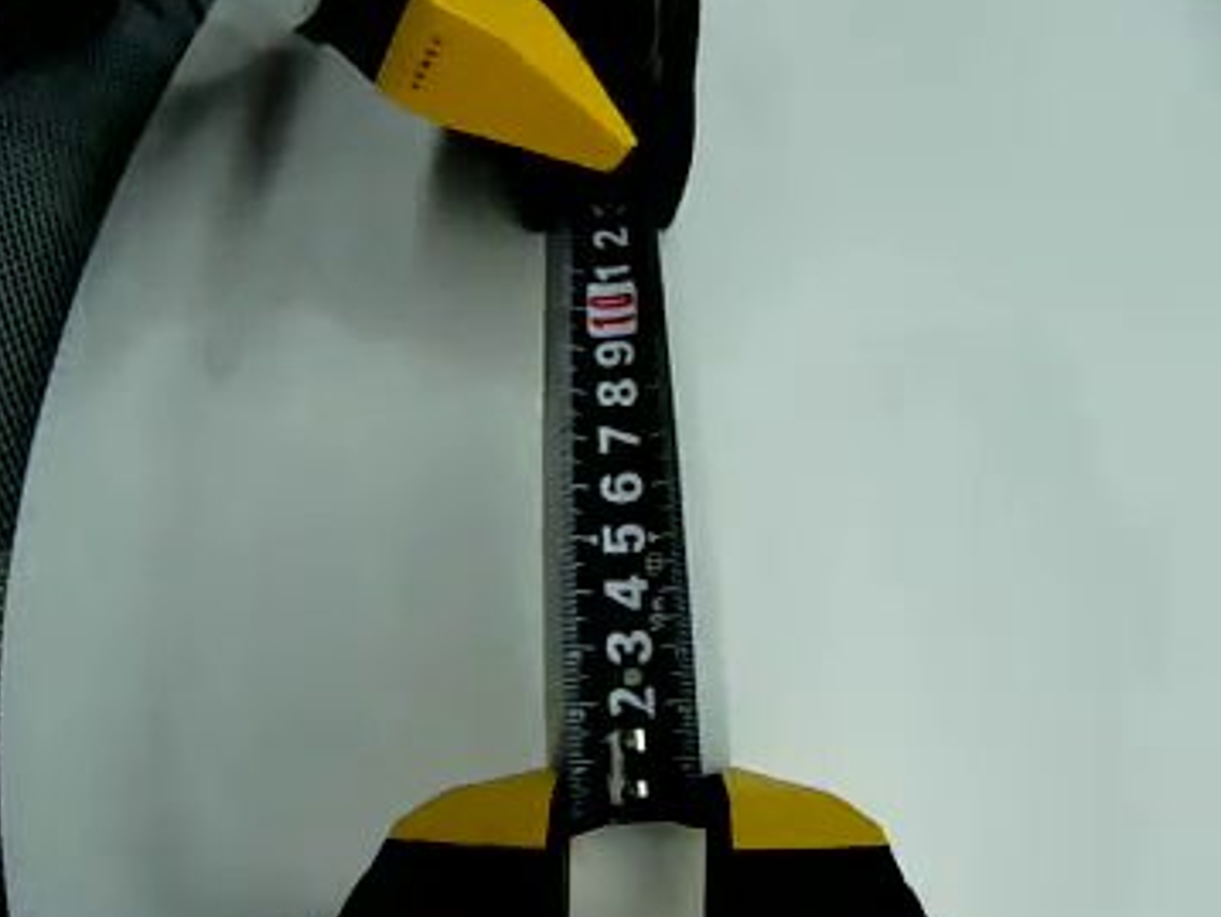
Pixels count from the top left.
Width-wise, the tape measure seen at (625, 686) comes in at 2 cm.
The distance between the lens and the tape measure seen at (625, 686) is 11 cm.
